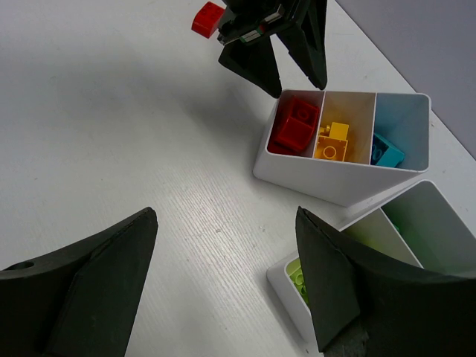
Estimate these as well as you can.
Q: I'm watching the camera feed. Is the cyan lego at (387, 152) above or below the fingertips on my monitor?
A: above
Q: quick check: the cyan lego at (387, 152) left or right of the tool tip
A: right
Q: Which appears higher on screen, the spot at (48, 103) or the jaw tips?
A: the spot at (48, 103)
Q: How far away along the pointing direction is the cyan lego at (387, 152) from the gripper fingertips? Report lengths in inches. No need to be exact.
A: around 5 inches
